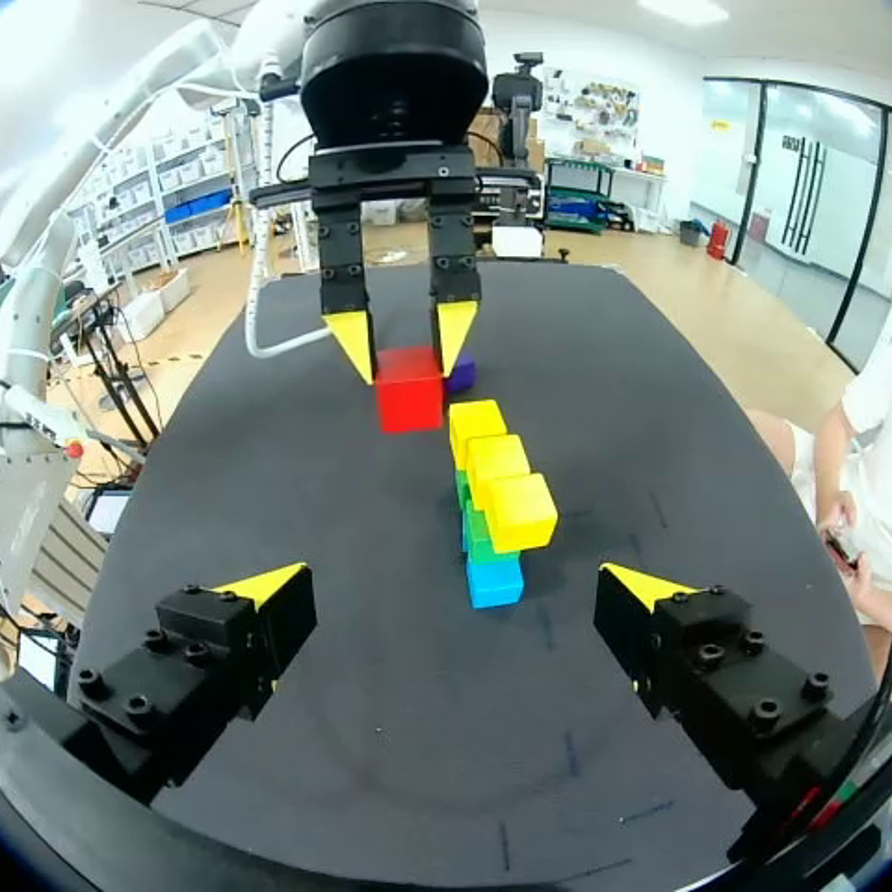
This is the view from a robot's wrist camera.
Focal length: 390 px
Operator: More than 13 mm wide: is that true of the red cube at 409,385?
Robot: Yes.
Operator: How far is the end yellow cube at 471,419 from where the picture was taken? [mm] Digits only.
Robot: 241
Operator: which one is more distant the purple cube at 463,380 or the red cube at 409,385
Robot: purple cube
